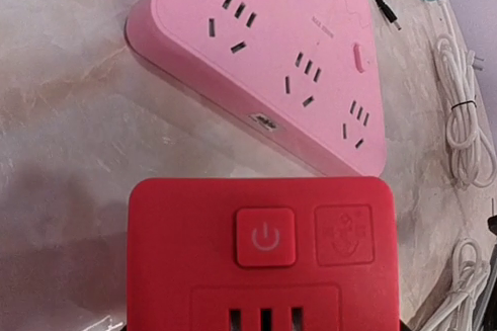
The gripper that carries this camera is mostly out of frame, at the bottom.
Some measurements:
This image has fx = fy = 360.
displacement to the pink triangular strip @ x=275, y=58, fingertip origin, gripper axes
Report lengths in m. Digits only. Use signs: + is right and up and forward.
0.007, 0.057, 0.087

